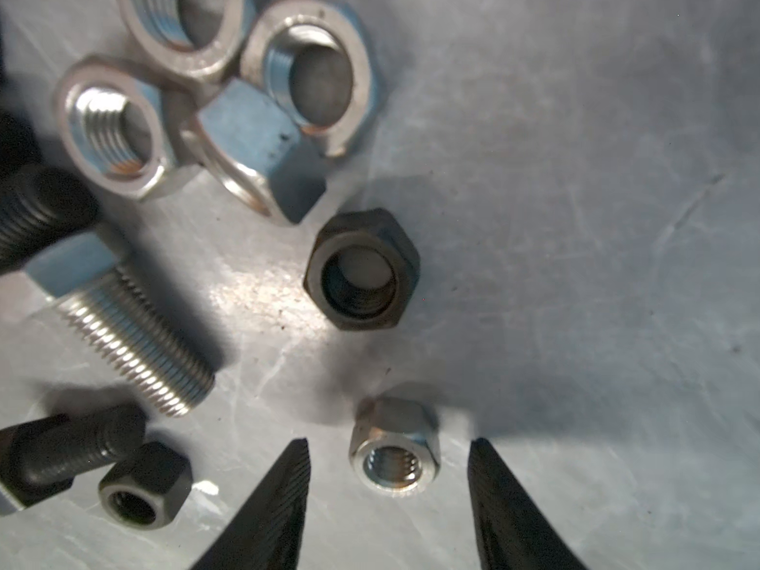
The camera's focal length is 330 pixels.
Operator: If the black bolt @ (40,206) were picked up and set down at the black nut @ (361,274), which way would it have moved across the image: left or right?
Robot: Right.
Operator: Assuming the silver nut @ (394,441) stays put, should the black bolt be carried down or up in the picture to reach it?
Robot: Down.
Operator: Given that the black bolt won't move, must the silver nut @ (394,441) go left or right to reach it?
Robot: Left.
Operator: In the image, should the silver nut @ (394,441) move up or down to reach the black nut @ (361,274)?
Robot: Up.
